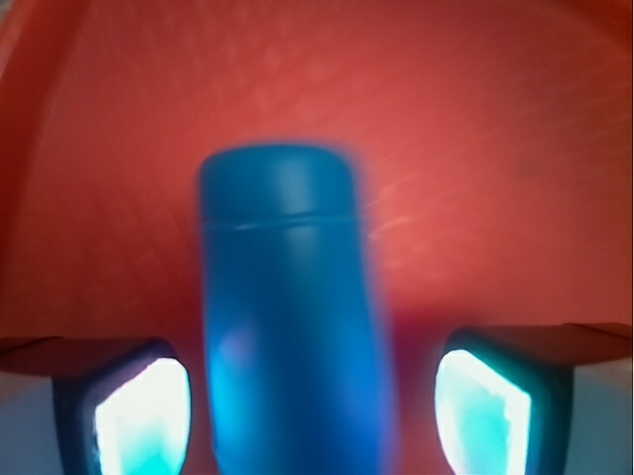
What is the distance between the camera and point column 426, row 368?
A) 4.1 inches B) 6.9 inches
A)

what depth is point column 583, row 147 at
A) 2.1 inches B) 4.2 inches
B)

Range to point column 197, row 317?
A) 1.3 inches B) 2.3 inches C) 4.0 inches D) 0.8 inches
C)

